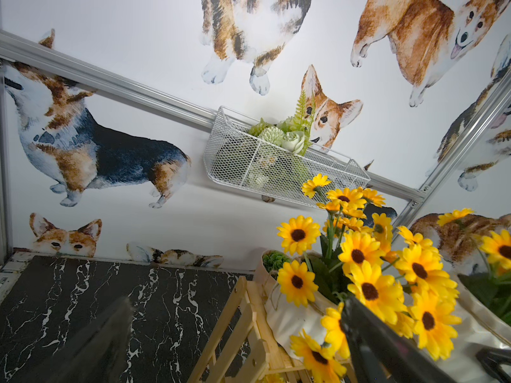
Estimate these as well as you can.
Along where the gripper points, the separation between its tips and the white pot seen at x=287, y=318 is 3 inches.
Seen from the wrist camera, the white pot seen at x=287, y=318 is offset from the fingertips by 2 inches to the right.
